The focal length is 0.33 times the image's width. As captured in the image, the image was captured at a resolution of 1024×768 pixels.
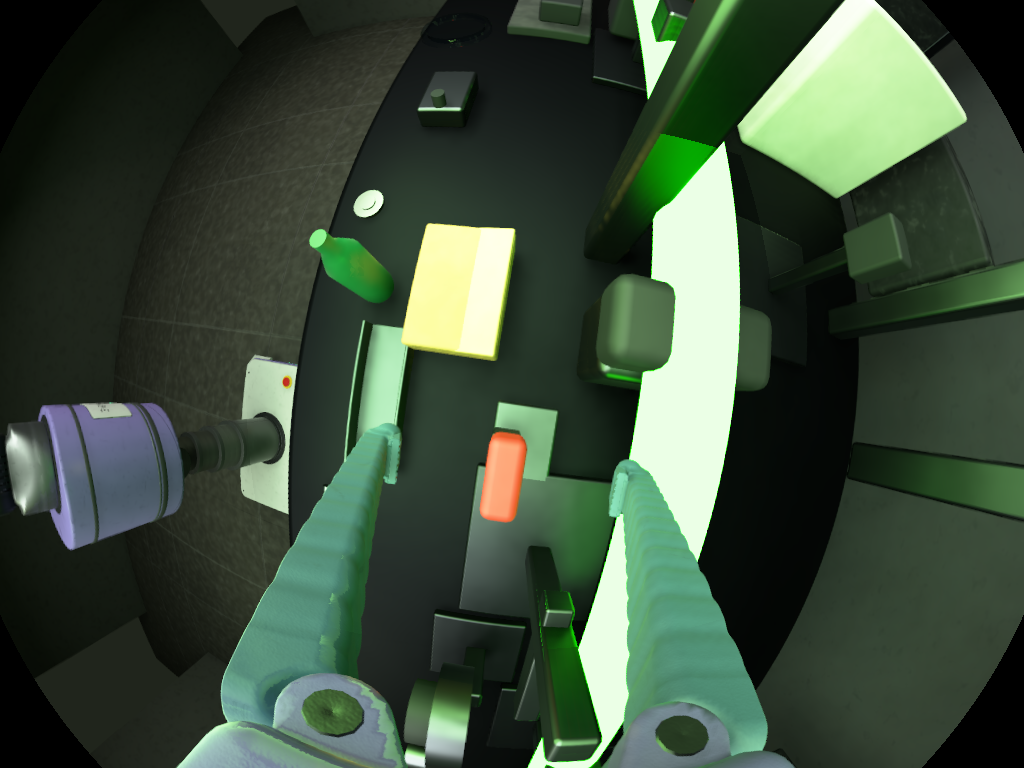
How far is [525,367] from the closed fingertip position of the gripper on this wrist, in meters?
0.226

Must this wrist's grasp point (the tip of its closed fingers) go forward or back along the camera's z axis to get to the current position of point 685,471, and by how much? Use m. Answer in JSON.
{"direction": "back", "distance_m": 0.026}

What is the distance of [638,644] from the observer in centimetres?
7.5

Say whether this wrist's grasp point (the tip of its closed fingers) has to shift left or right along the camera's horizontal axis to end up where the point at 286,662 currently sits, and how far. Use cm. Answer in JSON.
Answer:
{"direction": "left", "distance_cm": 3.5}

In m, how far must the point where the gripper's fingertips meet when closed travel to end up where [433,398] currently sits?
0.235

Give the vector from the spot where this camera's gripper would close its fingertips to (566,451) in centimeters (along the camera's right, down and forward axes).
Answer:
(8.6, 2.5, 20.0)

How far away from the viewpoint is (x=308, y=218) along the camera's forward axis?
4.195 feet

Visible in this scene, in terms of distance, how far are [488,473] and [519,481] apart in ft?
0.082

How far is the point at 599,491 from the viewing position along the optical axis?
1.544 ft

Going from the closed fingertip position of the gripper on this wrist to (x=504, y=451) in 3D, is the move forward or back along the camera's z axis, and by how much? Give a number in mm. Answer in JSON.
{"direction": "back", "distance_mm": 40}

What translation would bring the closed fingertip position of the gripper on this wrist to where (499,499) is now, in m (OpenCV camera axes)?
(-0.005, 0.014, -0.041)

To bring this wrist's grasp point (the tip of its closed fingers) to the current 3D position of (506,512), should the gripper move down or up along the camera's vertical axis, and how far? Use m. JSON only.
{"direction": "down", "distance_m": 0.025}

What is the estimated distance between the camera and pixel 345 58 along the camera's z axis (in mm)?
1302

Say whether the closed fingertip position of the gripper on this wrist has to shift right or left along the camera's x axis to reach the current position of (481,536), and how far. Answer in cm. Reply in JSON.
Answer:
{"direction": "left", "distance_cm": 4.1}

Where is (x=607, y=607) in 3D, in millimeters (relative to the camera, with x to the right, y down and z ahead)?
(100, 233, 291)

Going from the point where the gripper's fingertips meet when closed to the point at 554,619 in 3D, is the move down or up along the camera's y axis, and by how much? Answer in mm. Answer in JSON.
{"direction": "down", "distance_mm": 151}

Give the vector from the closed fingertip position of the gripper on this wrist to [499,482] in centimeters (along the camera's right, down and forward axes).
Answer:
(-0.5, 0.0, -4.1)

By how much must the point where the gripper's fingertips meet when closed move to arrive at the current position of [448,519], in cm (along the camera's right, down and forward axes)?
(-9.4, 13.4, 19.6)

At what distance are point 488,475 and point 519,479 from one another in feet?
0.079

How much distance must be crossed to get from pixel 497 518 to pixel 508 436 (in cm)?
6.6
